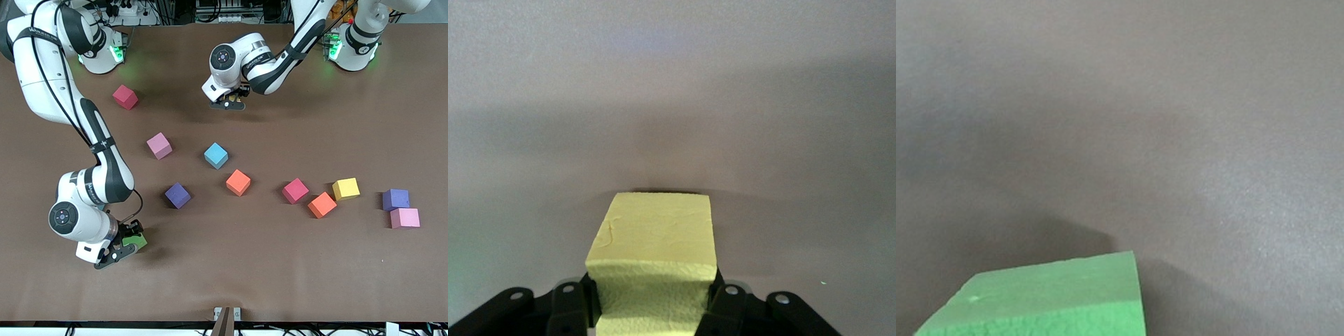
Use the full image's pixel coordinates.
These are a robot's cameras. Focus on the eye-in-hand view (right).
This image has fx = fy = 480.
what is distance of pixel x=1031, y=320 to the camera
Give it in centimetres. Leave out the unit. 12.5
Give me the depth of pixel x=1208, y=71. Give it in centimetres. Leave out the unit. 19.7
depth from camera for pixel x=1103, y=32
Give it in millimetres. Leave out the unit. 198
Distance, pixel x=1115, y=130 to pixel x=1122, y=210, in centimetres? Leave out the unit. 3.2
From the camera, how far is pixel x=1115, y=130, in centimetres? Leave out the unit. 19.7
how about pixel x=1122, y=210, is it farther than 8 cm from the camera Yes.
